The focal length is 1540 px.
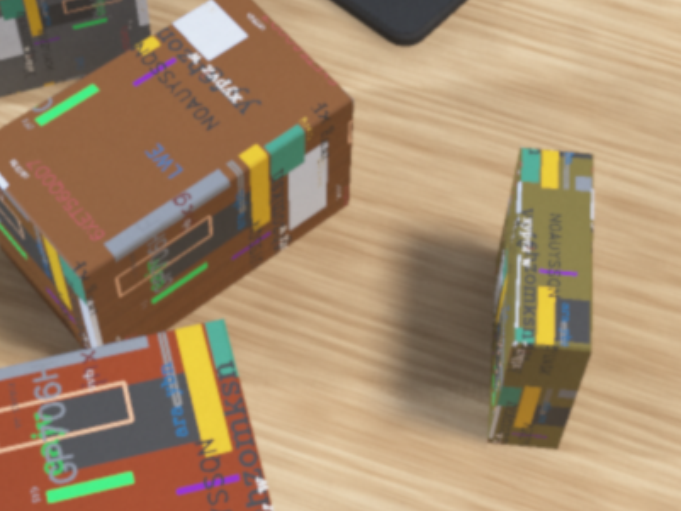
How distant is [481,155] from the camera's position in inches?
24.01

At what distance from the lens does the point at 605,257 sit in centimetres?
58.7

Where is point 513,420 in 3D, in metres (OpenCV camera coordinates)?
(0.059, 0.056, 0.528)

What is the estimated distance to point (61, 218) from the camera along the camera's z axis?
1.671ft

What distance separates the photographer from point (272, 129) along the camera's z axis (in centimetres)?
52.9

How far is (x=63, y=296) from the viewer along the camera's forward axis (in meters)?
0.536

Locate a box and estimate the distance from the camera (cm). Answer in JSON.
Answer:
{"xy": [542, 299], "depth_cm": 48.9}

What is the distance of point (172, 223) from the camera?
20.17 inches

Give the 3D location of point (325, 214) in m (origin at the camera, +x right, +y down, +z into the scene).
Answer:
(-0.006, -0.016, 0.588)

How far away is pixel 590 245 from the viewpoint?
499 millimetres

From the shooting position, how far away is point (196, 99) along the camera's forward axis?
535mm
